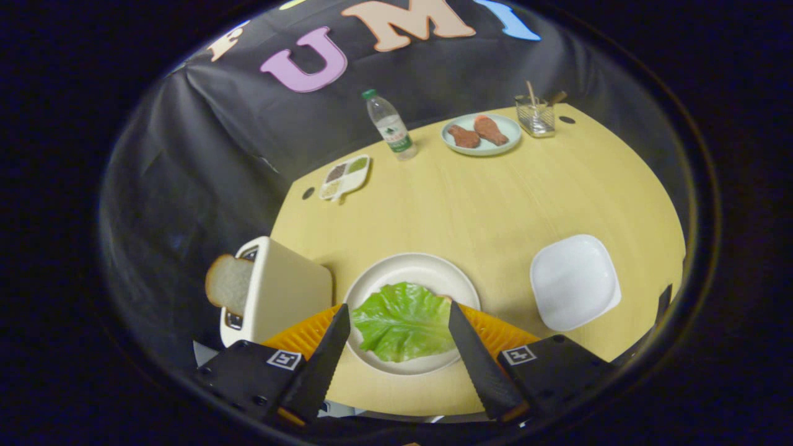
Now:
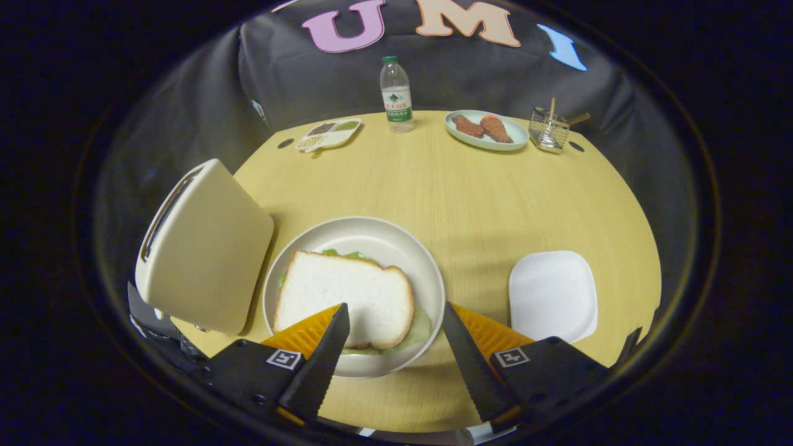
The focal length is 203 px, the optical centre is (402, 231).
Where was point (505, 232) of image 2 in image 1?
[521, 234]
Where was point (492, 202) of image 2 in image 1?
[504, 209]
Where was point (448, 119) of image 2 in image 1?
[444, 134]
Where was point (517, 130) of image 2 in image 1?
[509, 124]
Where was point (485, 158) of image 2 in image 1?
[488, 164]
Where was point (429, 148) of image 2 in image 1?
[436, 170]
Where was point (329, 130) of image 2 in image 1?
[343, 173]
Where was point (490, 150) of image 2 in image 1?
[491, 155]
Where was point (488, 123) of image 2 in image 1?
[481, 126]
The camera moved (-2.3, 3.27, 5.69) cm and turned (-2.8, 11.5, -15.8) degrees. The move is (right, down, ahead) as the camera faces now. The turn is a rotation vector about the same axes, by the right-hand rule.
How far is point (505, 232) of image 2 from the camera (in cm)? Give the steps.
Match in image 1: (521, 234)
Lens distortion: too large to triangulate
Depth ≈ 26.1 cm
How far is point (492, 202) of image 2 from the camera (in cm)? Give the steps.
Match in image 1: (504, 209)
Lens distortion: too large to triangulate
Depth ≈ 29.6 cm
